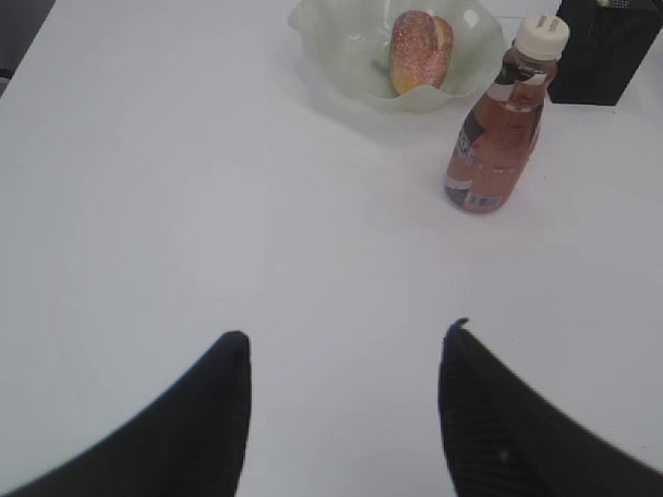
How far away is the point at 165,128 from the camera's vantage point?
0.49 meters

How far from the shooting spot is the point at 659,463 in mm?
348

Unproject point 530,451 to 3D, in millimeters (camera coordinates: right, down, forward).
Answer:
(27, 28, 74)

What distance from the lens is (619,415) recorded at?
14.36 inches

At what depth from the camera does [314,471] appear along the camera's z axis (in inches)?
12.89

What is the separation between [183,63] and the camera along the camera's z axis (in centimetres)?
54.6

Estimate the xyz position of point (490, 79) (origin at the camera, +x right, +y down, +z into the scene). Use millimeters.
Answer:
(148, -159, 497)

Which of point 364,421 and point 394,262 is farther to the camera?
point 394,262

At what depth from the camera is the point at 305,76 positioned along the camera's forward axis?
550 mm

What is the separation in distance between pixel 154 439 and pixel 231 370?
0.080ft

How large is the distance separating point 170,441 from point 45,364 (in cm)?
32.4

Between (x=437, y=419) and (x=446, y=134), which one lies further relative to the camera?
(x=446, y=134)

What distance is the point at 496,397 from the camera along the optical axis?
9.0 centimetres

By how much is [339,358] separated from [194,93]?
0.30m

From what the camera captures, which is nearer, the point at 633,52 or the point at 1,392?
the point at 1,392

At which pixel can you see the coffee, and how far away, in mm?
[499, 130], 389 mm

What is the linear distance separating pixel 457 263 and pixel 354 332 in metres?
0.11

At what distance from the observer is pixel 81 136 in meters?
0.47
